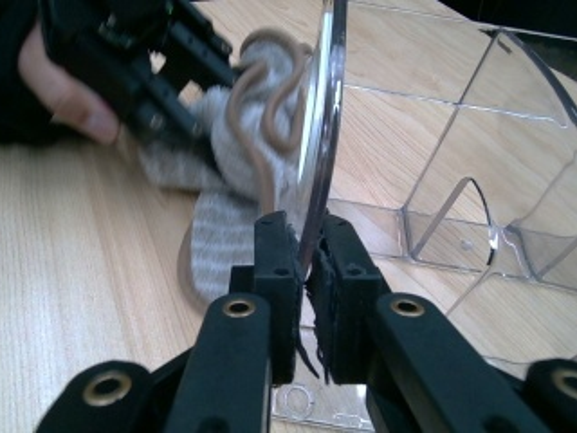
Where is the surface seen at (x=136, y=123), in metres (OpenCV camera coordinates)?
(-0.078, -0.048, 0.197)

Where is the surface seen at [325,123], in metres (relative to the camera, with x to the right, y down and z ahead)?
(0.008, -0.020, 0.084)

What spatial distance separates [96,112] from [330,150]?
15.8 cm

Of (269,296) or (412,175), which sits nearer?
(269,296)

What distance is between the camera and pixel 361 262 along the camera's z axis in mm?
83

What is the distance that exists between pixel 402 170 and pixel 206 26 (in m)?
0.174

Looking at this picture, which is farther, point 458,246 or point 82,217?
point 458,246

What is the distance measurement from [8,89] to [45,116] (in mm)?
30

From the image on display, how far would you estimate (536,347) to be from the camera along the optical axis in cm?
21.5

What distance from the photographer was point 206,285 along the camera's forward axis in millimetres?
211

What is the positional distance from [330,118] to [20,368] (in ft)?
0.585

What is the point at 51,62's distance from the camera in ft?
0.611

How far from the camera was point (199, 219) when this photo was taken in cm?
23.1

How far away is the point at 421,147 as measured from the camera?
0.329 meters

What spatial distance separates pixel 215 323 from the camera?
0.217 ft

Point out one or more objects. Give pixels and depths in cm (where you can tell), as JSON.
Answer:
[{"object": "bin", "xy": [520, 181]}, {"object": "slipper", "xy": [247, 127], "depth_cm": 20.4}]

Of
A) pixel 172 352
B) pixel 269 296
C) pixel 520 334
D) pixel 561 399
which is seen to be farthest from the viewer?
pixel 520 334

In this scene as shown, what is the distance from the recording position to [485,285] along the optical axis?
9.46 inches
